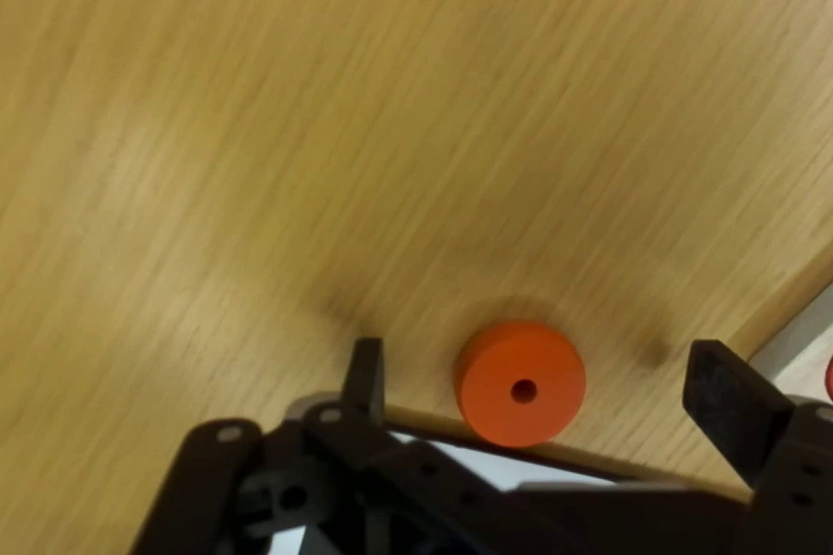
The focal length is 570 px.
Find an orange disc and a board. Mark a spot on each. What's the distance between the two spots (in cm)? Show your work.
Orange disc: at (507, 378), depth ≈ 15.6 cm
Board: at (806, 369), depth ≈ 16.0 cm
Offset across the image ≈ 8.5 cm
Depth offset = 16.0 − 15.6 = 0.4 cm
Straight-line distance = √(offset across the image² + depth offset²) = √(8.5² + 0.4²) = 8.5 cm
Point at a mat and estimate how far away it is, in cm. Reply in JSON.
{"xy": [516, 472], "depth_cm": 17.0}
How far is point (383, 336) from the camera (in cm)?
16.0
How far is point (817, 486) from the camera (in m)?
0.088
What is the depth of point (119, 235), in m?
0.144
